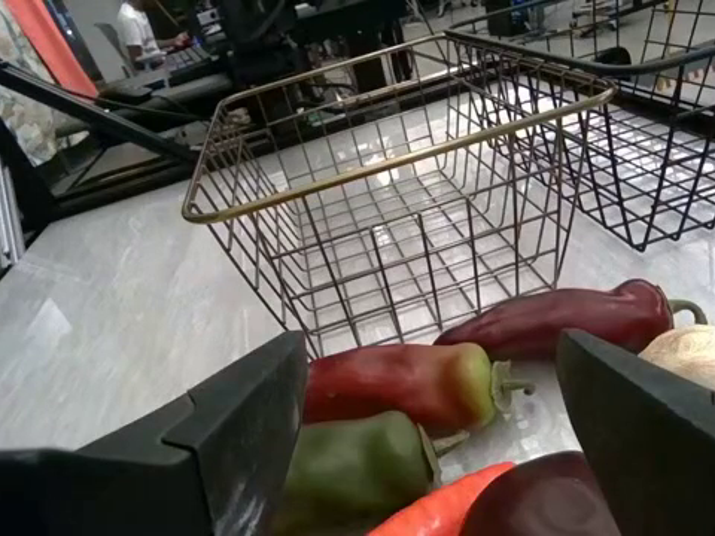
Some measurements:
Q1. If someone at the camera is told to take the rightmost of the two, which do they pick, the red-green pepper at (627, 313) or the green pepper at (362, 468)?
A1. the red-green pepper

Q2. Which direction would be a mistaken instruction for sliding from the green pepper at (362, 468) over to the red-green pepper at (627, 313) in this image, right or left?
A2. left

